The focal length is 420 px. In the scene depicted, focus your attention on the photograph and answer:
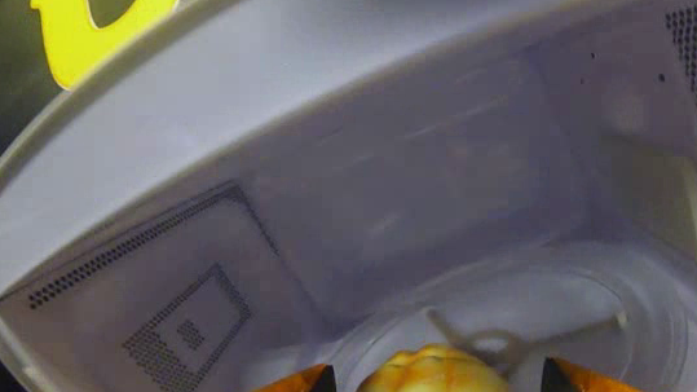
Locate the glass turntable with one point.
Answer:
(632,343)

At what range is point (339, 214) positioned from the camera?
31.6 cm

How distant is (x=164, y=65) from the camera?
75 mm

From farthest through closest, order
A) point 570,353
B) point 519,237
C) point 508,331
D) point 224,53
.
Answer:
point 519,237 > point 508,331 > point 570,353 > point 224,53

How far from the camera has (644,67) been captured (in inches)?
5.65

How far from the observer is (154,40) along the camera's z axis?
74 mm

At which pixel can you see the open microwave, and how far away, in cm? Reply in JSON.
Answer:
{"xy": [426, 149], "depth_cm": 29.6}

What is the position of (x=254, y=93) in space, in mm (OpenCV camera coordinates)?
(-18, -22, 76)

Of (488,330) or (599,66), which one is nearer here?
(599,66)

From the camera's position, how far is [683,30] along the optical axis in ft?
0.345

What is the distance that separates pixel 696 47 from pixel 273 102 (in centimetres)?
14.3

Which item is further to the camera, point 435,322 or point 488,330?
point 435,322

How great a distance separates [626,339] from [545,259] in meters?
0.105

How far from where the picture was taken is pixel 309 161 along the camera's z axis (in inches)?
12.09

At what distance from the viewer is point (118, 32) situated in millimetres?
459

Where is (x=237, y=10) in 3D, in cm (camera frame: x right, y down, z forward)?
(-2.2, -3.9, 7.0)

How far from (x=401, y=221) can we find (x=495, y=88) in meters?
0.131

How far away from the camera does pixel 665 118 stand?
14.4 centimetres

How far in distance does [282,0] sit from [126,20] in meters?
0.528
